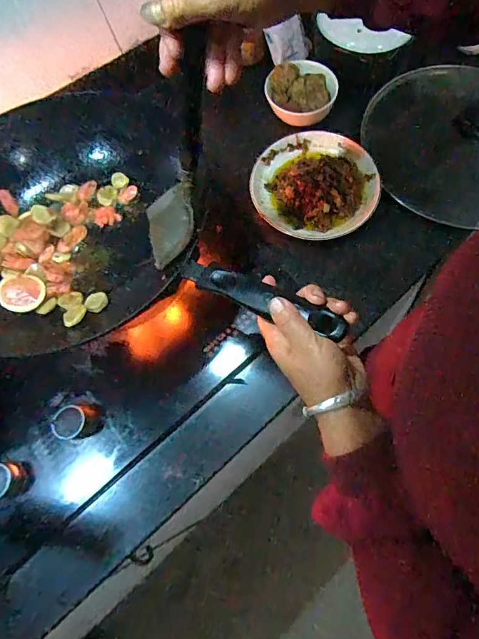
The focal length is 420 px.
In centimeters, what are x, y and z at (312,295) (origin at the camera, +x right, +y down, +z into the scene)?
(6.6, -2.2, 36.9)

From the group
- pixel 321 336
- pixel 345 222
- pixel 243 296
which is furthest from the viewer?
pixel 345 222

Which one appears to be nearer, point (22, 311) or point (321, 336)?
point (321, 336)

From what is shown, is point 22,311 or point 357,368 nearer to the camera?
point 357,368

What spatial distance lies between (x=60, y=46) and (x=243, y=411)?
1.944ft

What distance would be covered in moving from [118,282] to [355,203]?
1.136ft

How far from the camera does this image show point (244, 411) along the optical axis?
578mm

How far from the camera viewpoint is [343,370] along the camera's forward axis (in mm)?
339

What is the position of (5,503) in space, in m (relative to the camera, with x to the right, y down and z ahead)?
(-0.257, 0.201, 0.566)

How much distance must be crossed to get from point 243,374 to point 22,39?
22.26 inches

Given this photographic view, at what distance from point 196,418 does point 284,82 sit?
1.726 feet

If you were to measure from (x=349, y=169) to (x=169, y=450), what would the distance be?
469mm

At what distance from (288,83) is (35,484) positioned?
2.150 feet

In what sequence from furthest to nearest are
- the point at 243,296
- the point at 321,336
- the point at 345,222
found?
1. the point at 345,222
2. the point at 243,296
3. the point at 321,336

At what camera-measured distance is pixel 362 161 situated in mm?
622

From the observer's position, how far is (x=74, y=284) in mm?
553

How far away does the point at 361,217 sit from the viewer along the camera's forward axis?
1.937 ft

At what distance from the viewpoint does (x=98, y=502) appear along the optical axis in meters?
0.572

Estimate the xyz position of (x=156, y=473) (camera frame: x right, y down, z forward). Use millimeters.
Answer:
(-95, 181, 570)

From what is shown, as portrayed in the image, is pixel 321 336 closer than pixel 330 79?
Yes

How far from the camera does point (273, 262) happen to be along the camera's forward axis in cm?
64.4

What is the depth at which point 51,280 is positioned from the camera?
54.6cm

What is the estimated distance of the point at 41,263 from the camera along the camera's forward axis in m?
0.556
